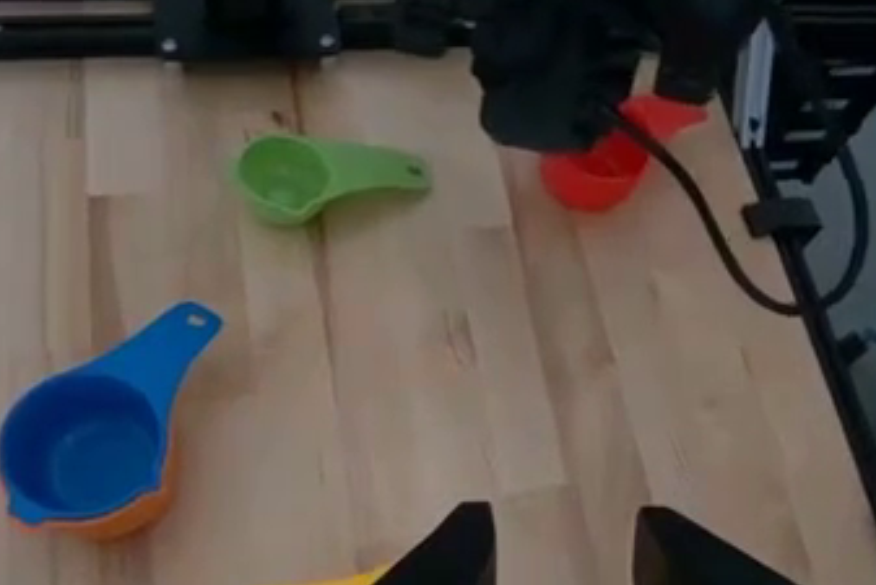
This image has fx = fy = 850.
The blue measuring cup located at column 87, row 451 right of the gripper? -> No
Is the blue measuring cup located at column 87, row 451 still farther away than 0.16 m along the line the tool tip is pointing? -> Yes
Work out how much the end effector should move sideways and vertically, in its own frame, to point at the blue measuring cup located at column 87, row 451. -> 0.239 m to the left and 0.124 m down
